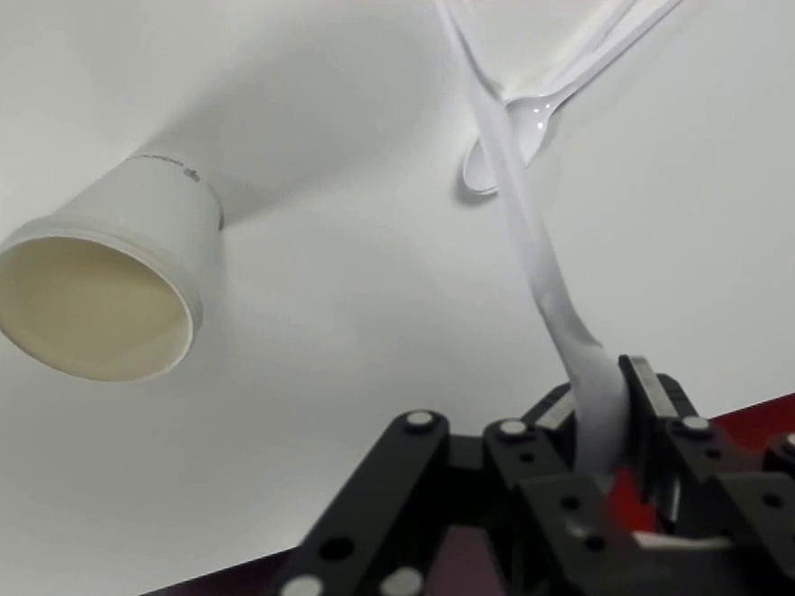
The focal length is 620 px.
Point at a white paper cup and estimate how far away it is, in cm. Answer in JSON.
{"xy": [94, 274], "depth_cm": 28.9}
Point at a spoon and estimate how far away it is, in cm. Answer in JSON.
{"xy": [532, 110], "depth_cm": 30.7}
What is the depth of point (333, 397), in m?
0.43
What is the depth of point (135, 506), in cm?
49.0
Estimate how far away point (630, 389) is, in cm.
15.6
